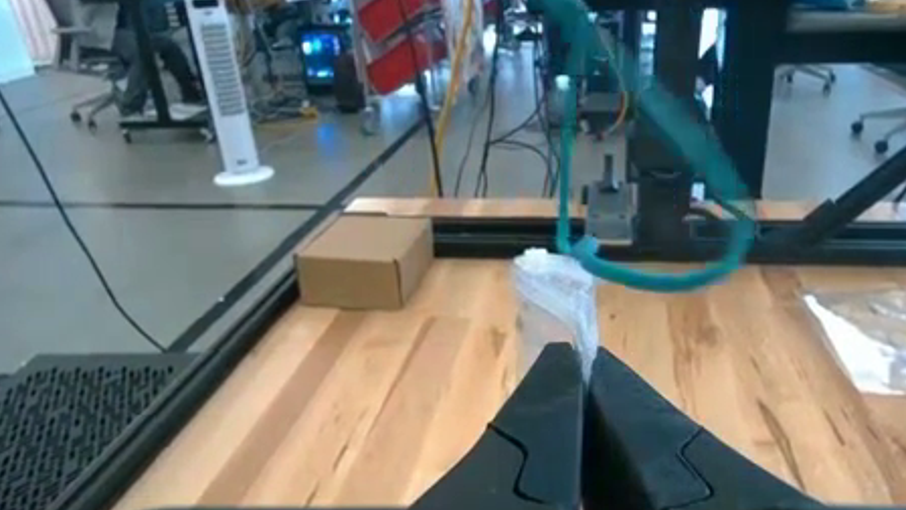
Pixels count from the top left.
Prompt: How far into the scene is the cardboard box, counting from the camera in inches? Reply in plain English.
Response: The distance between the lens and the cardboard box is 23.9 in.

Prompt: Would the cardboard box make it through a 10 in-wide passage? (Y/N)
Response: Y.

